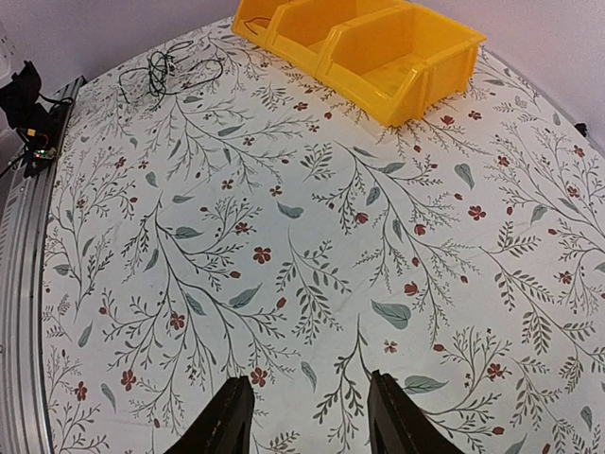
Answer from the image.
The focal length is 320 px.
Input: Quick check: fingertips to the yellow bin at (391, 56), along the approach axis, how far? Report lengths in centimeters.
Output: Estimated 39.0 cm.
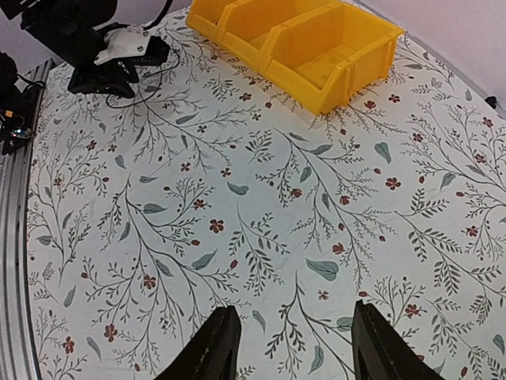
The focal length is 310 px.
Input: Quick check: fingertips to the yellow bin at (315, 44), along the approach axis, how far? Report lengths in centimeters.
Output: Estimated 42.5 cm.
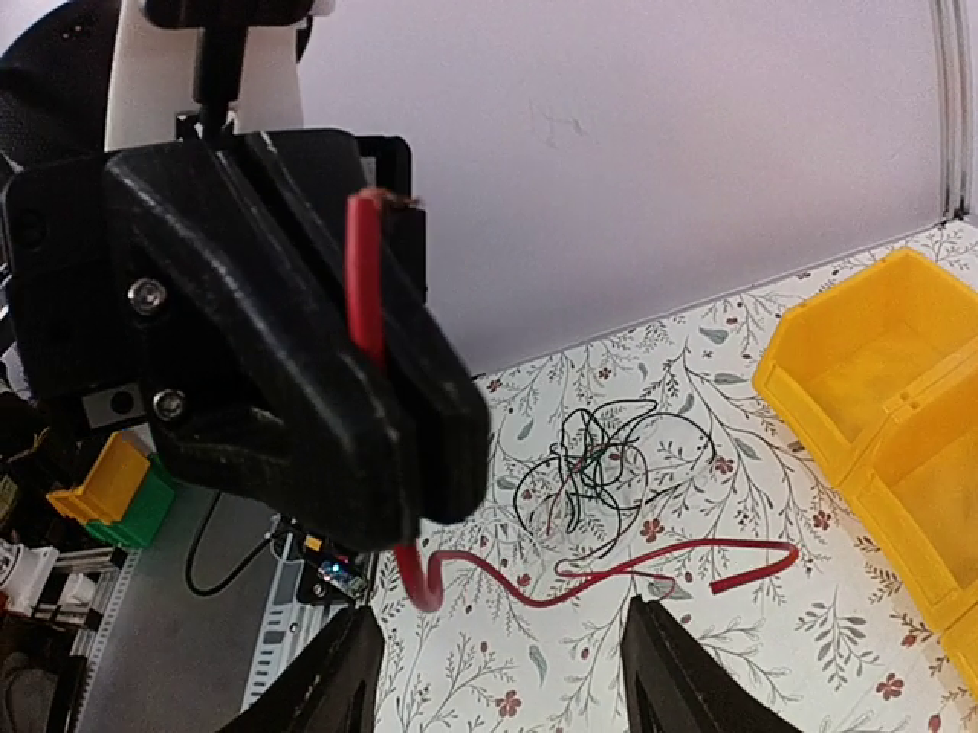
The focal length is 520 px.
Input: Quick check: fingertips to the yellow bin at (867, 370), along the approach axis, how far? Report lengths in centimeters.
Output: Estimated 25.5 cm.
